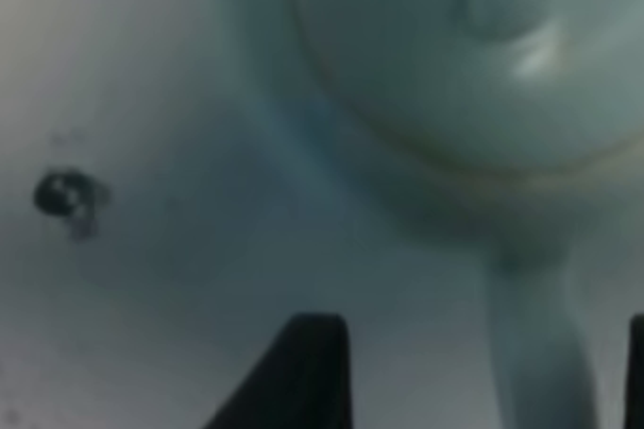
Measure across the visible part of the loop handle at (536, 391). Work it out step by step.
Real size ≈ 1.7 cm
Endpoints: (497, 398), (594, 381)
Size in the image = √((594 - 497)² + (398 - 381)²) = 98 px
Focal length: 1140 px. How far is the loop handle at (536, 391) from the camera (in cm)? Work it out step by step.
Distance from the camera = focal length · real size / size in the image = 1140 · 1.7 / 98 = 19.8 cm
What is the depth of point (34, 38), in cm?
18.4
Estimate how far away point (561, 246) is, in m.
0.19
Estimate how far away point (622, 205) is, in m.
0.19
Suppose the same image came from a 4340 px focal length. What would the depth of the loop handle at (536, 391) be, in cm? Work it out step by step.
Distance from the camera = focal length · real size / size in the image = 4340 · 1.7 / 98 = 75.3 cm
